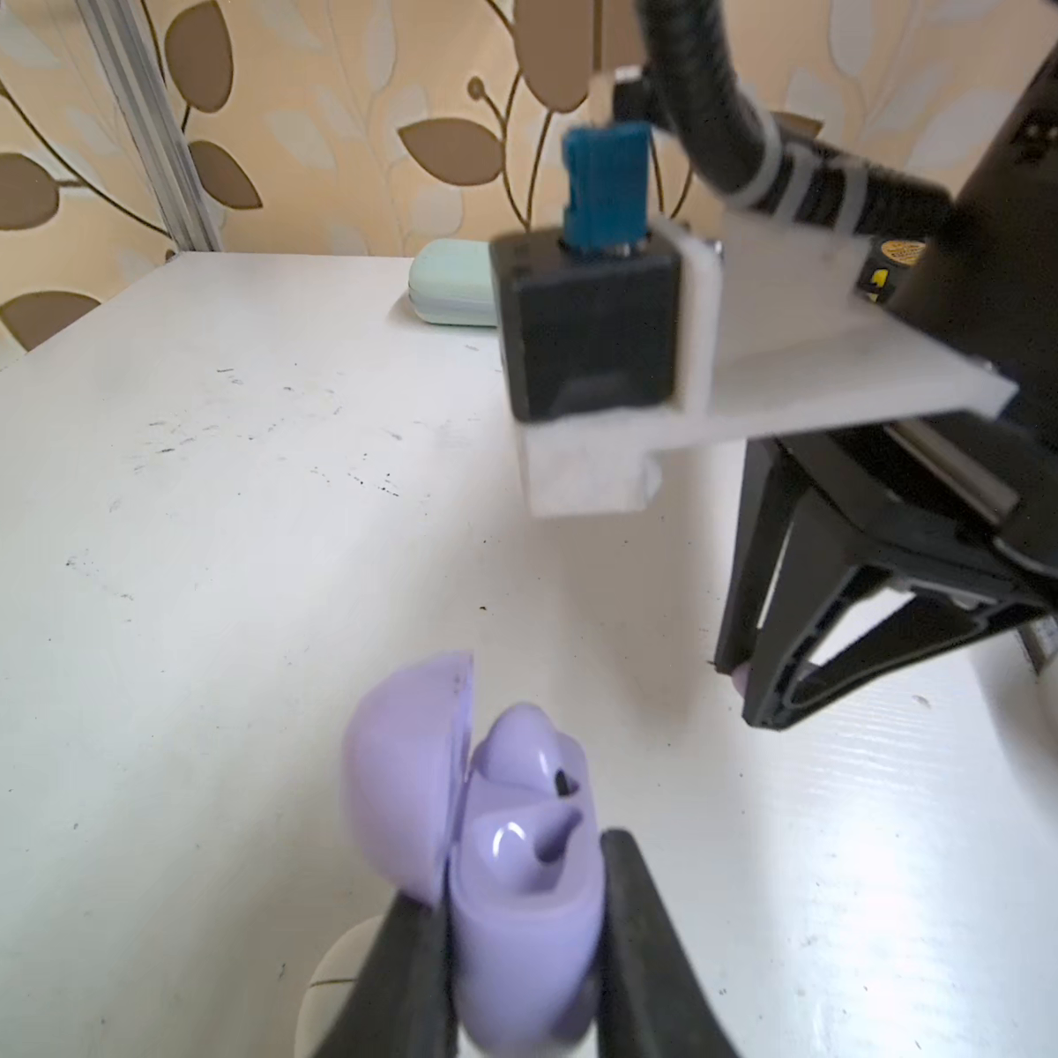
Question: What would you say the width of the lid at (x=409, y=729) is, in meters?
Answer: 0.017 meters

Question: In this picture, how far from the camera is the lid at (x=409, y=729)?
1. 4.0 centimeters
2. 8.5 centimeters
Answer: 2

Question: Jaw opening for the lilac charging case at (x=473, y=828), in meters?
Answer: 0.027 meters

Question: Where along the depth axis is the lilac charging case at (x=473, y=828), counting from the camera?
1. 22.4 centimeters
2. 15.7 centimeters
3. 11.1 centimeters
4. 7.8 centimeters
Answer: 4

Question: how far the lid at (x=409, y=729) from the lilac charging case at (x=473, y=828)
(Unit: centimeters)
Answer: 1.6 centimeters

